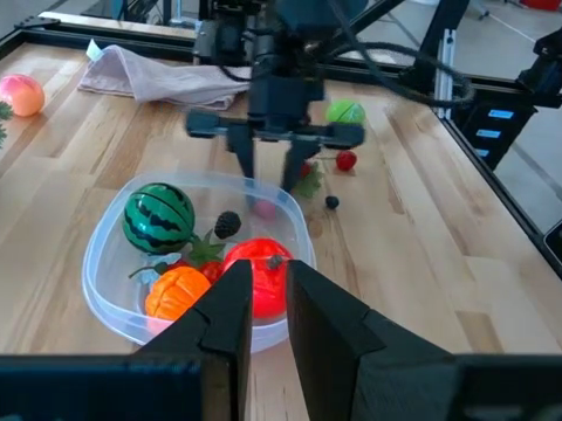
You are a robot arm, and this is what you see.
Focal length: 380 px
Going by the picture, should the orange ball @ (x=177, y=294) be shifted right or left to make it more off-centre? Left
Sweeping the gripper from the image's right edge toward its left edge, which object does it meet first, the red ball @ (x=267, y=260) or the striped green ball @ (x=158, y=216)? The red ball
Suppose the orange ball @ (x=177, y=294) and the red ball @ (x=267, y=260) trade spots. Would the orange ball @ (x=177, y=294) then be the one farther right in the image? Yes
